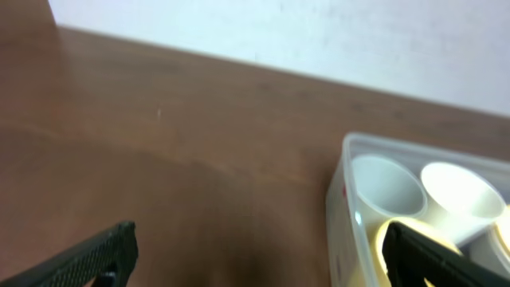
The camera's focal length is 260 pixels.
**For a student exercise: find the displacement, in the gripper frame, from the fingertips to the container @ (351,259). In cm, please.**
7.5 centimetres right, 9.8 centimetres down and 7.1 centimetres forward

